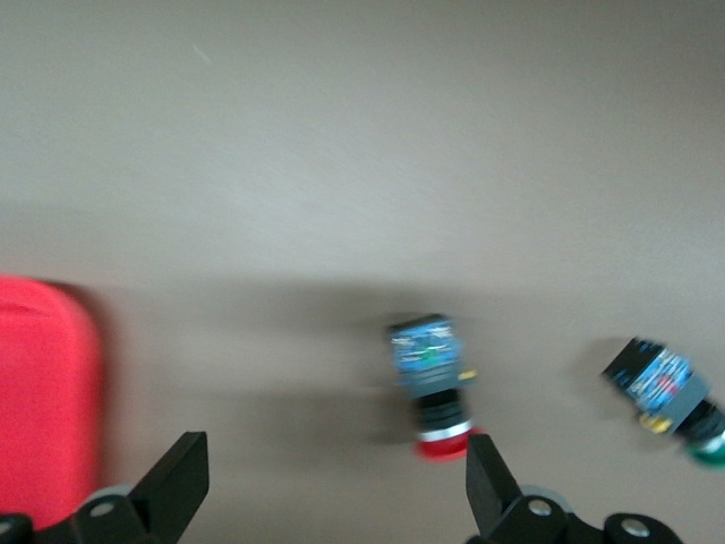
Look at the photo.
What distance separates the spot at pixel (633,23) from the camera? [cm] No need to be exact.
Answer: 27
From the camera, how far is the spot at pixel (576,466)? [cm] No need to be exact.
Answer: 29
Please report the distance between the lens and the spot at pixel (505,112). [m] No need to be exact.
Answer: 0.27
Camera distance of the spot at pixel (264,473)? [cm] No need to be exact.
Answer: 27
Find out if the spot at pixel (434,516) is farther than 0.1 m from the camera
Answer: yes
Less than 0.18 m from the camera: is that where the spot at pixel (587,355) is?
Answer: no
